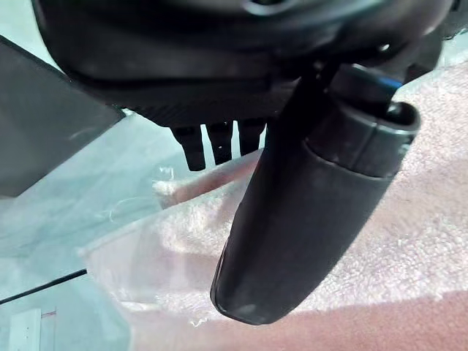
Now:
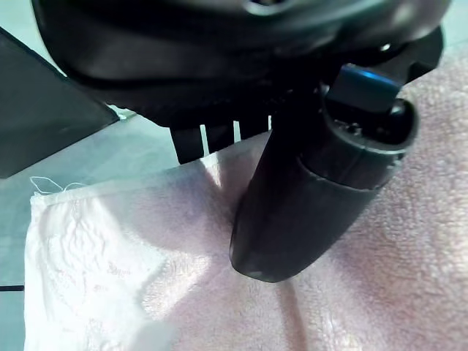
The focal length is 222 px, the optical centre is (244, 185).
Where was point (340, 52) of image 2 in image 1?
on the gripper
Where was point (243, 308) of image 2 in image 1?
hidden
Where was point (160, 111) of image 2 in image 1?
on the gripper
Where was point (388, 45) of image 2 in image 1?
on the gripper
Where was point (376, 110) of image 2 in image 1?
on the gripper
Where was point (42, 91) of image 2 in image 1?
[45, 101]
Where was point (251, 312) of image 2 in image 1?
hidden
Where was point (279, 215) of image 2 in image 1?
on the gripper
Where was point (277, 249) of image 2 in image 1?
on the gripper
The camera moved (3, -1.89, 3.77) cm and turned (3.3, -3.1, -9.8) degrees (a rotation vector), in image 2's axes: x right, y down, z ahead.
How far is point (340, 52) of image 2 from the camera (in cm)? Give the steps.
In image 1: it moves with the camera, so can't triangulate
Depth ≈ 4.8 cm
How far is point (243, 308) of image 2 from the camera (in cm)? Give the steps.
In image 1: hidden, so can't triangulate
Depth ≈ 10.8 cm
